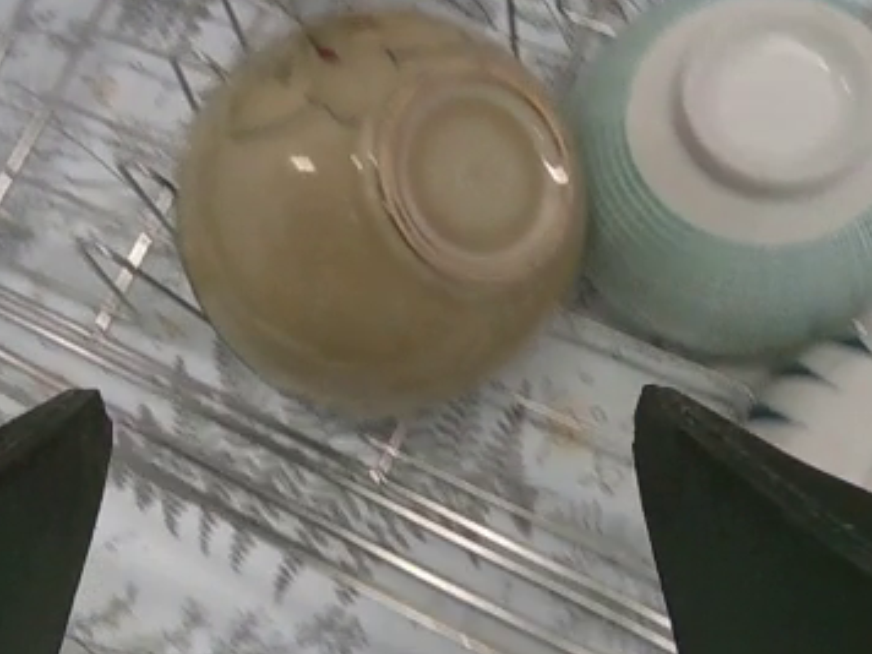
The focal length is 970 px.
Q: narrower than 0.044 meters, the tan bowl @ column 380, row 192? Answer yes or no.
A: No.
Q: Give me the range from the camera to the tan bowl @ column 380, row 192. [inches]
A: 8.2 inches.
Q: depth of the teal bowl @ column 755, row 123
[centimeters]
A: 23.6 centimeters.
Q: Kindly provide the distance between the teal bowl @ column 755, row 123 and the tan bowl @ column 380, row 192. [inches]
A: 3.9 inches.
